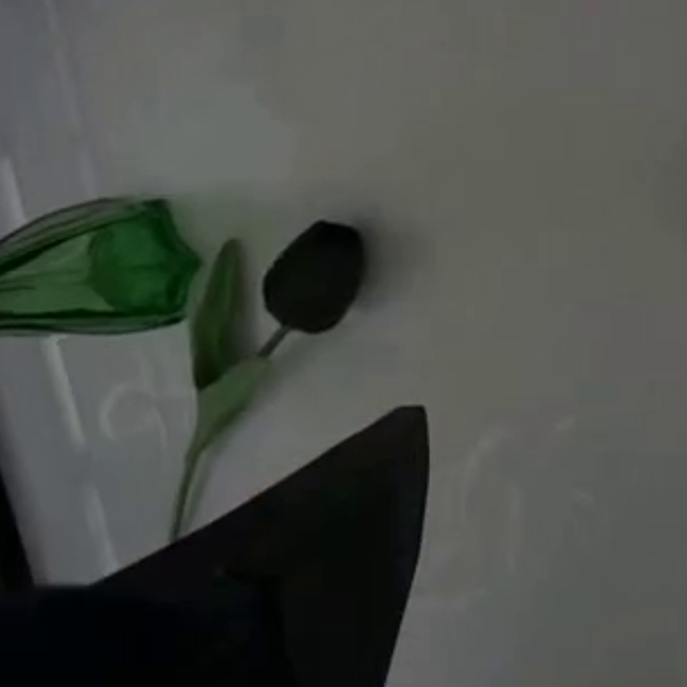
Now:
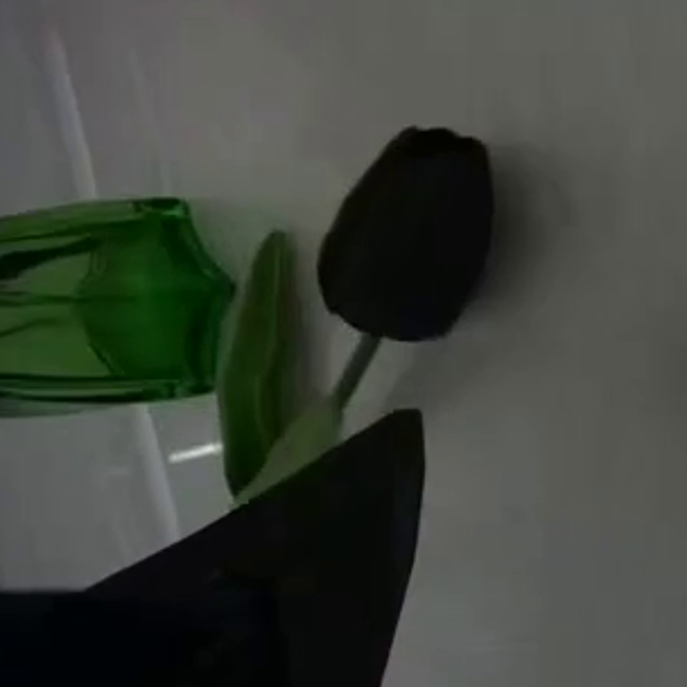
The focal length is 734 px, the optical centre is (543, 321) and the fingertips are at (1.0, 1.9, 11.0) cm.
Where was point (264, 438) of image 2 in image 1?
[221, 362]
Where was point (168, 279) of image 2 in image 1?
[155, 256]
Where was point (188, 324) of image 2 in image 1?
[168, 284]
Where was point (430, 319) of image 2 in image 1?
[323, 322]
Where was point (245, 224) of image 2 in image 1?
[207, 212]
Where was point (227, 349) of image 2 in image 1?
[194, 305]
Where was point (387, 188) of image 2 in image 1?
[305, 258]
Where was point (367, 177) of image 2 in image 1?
[294, 248]
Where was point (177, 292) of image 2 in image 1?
[161, 264]
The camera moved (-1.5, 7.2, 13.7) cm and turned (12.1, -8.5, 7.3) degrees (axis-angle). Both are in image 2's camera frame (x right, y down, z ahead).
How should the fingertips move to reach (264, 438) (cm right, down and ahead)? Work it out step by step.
Match in image 1: (221, 362)
Lens distortion: small
Without the rotation = (221, 362) rotated by (-12.1, 8.5, -7.3) degrees = (351, 549)
Disparity in y = 549 - 438 = 111 px
Pixels from centre = 549 - 321 = 228 px
Depth = (focal length * move down - pixels from centre * move ahead) / disparity = (734 * 7.2 - 228 * 13.7) / 111 = (5284.8 - 3123.6) / 111 = 2161.2 / 111 = 19.5 cm
Right of the camera = (x - centre x) * depth / focal length = (264 - 543) * 19.5 / 734 = -7.4 cm
Down from the camera = (y - centre y) * depth / focal length = (438 - 321) * 19.5 / 734 = 3.1 cm
From the fingertips = (right, down, depth) - fingertips = (-7.4, 3.1, 19.5) - (1.0, 1.9, 11.0) = (-8.4, 1.2, 8.5) cm
If I closed now, would that point be between the fingertips? no
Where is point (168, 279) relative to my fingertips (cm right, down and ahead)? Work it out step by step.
Match in image 1: (155, 256)
Lens distortion: small
Without the rotation = (155, 256) rotated by (-12.1, 8.5, -7.3) degrees = (287, 451)
Disparity in y = 451 - 279 = 172 px
Pixels from centre = 451 - 321 = 130 px
Depth = (focal length * move down - pixels from centre * move ahead) / disparity = (734 * 7.2 - 130 * 13.7) / 172 = (5284.8 - 1781) / 172 = 3503.8 / 172 = 20.4 cm
Right of the camera = (x - centre x) * depth / focal length = (168 - 543) * 20.4 / 734 = -10.4 cm
Down from the camera = (y - centre y) * depth / focal length = (279 - 321) * 20.4 / 734 = -1.2 cm
From the fingertips = (right, down, depth) - fingertips = (-10.4, -1.2, 20.4) - (1.0, 1.9, 11.0) = (-11.4, -3.1, 9.4) cm
If I closed now, would that point be between the fingertips? no
